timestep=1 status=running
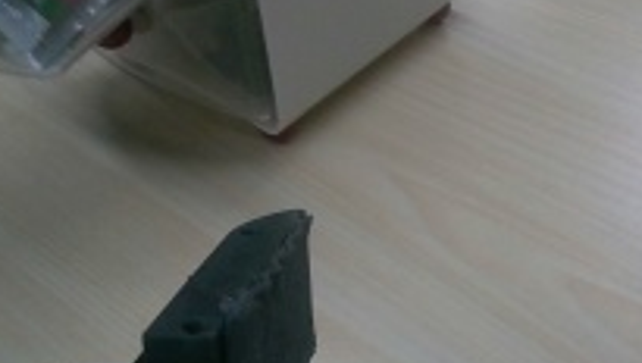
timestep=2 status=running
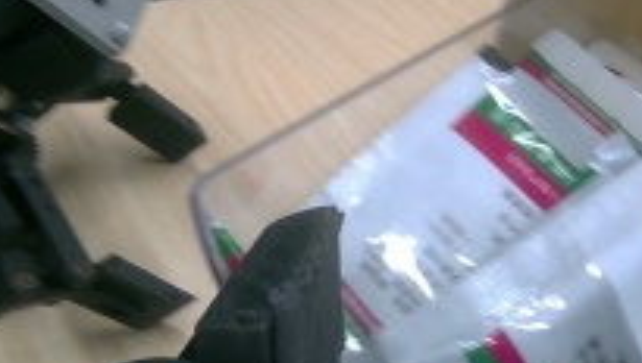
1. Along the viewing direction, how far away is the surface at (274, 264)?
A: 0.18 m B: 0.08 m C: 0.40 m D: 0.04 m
B: 0.08 m
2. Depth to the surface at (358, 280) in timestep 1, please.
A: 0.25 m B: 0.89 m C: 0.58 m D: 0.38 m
A: 0.25 m
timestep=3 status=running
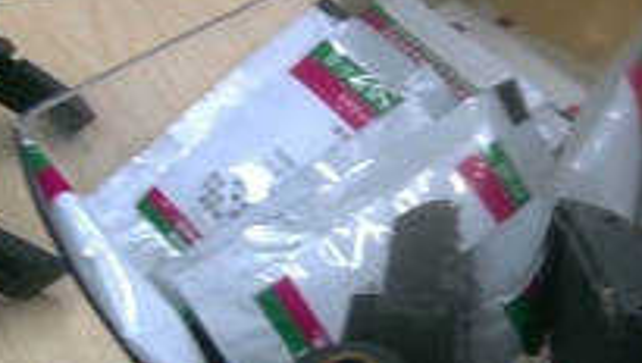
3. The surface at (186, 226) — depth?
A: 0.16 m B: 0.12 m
A: 0.16 m
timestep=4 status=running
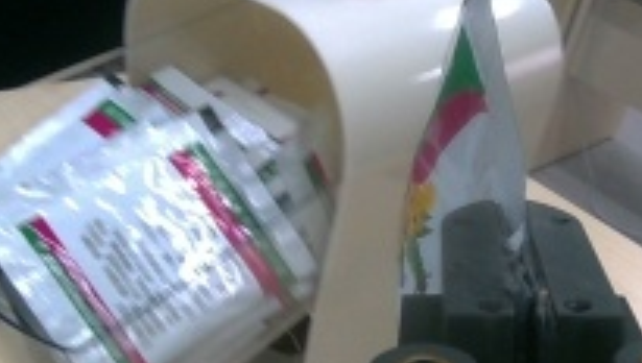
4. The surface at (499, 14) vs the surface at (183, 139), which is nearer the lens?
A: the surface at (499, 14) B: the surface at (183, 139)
B: the surface at (183, 139)
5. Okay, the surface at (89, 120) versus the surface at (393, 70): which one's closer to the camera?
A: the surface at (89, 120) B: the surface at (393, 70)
B: the surface at (393, 70)
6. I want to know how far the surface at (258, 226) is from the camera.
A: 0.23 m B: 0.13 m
A: 0.23 m
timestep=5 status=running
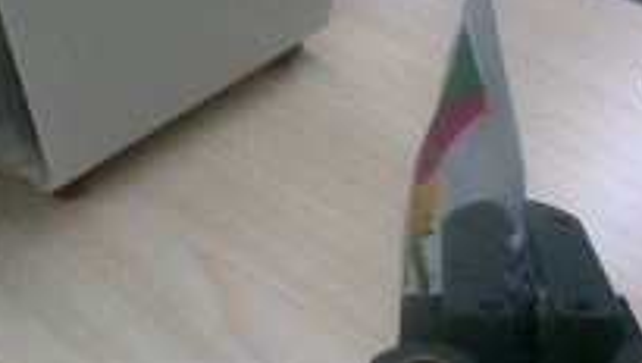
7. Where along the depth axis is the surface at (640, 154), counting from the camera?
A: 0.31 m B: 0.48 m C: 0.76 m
A: 0.31 m
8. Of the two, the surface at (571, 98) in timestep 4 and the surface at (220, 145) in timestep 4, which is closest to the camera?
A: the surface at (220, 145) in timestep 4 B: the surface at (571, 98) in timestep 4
A: the surface at (220, 145) in timestep 4
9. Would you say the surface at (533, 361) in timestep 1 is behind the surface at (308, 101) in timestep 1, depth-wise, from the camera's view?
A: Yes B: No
B: No
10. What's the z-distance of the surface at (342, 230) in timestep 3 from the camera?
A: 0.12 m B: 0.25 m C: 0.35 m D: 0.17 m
A: 0.12 m
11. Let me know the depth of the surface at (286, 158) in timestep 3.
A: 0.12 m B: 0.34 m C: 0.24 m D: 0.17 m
D: 0.17 m
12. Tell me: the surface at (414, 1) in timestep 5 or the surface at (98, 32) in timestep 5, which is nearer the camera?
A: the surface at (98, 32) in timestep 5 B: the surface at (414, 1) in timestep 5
A: the surface at (98, 32) in timestep 5
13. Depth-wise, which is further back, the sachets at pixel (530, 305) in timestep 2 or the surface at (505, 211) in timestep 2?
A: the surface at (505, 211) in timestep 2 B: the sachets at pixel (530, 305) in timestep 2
A: the surface at (505, 211) in timestep 2
